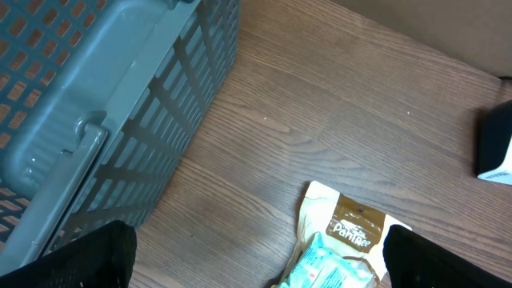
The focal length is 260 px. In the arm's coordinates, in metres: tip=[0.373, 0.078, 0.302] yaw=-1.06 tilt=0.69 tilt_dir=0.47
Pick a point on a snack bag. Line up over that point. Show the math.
Snack bag: at (344, 227)
Going straight down, the gripper lands at: (248, 212)
Gap right in the image ≈ 0.129 m
Gap up in the image ≈ -0.017 m
Image right, in the arm's axes = (cos(yaw), sin(yaw)) = (cos(-1.06), sin(-1.06)) = (0.489, -0.872)
Image up, in the arm's axes = (-sin(yaw), cos(yaw)) = (0.872, 0.489)
Move = gap right · image right + gap up · image up = 0.129 · (0.489, -0.872) + (-0.017) · (0.872, 0.489) = (0.048, -0.121) m
Target = tip + move = (0.373, 0.078) + (0.048, -0.121) = (0.421, -0.043) m
Distance to move = √(0.048² + (-0.121)²) = 0.130 m
Lined up to begin with (within 0.02 m)? 0.130 ≥ 0.02, so no
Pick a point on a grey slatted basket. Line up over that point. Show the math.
Grey slatted basket: at (116, 64)
Going straight down, the gripper lands at: (248, 212)
Gap right in the image ≈ -0.219 m
Gap up in the image ≈ 0.233 m
Image right, in the arm's axes = (cos(yaw), sin(yaw)) = (cos(-1.06), sin(-1.06)) = (0.489, -0.872)
Image up, in the arm's axes = (-sin(yaw), cos(yaw)) = (0.872, 0.489)
Move = gap right · image right + gap up · image up = -0.219 · (0.489, -0.872) + 0.233 · (0.872, 0.489) = (0.096, 0.305) m
Target = tip + move = (0.373, 0.078) + (0.096, 0.305) = (0.469, 0.383) m
Distance to move = √(0.096² + 0.305²) = 0.320 m
Lined up to begin with (within 0.02 m)? 0.320 ≥ 0.02, so no
